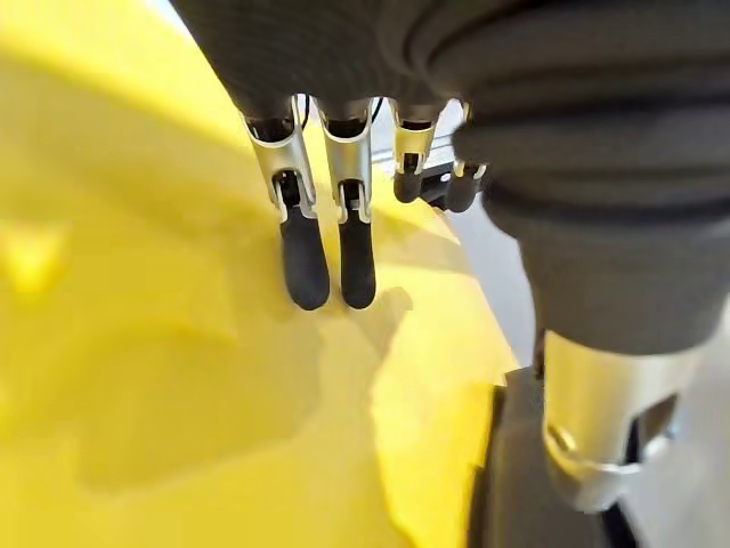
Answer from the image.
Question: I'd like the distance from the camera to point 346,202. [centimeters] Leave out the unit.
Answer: 12.6

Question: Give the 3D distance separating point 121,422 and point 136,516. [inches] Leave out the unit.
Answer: 0.7

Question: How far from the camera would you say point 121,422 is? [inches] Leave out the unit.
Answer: 2.8

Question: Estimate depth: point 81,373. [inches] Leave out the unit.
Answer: 2.7

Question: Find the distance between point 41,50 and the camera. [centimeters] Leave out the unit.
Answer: 9.1

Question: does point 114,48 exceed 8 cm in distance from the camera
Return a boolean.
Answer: True

